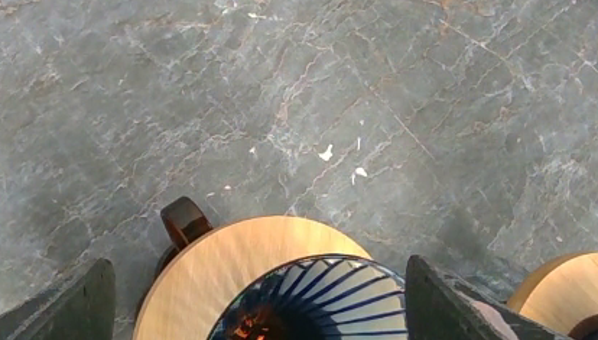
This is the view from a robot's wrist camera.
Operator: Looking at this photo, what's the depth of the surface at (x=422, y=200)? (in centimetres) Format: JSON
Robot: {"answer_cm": 40.0}
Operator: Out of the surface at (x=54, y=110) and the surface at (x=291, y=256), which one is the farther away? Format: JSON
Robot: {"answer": "surface at (x=54, y=110)"}
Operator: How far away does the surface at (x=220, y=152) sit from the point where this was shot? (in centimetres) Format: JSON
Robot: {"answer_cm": 35.2}
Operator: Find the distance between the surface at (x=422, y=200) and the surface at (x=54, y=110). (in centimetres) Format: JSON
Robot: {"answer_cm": 22.6}
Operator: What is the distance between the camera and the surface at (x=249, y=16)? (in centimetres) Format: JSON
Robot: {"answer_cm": 36.5}
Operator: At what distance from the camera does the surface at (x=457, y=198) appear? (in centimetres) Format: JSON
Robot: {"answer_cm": 41.0}
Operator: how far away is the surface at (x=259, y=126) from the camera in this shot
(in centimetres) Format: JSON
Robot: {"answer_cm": 36.2}
